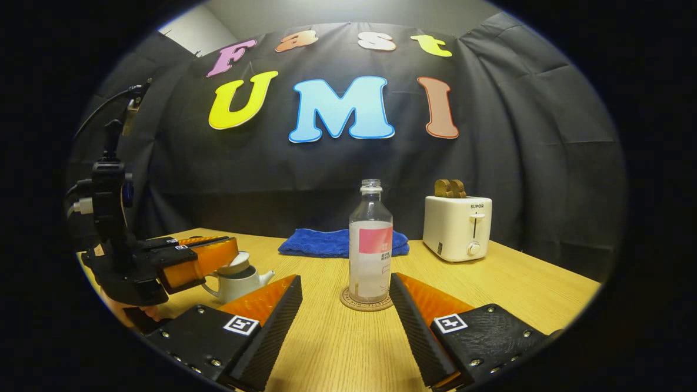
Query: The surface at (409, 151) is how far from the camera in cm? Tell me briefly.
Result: Around 59.9 cm.
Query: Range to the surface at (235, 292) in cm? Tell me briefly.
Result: Maybe 18.4 cm.
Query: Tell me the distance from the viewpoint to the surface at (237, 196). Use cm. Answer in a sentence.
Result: It's about 63.4 cm away.
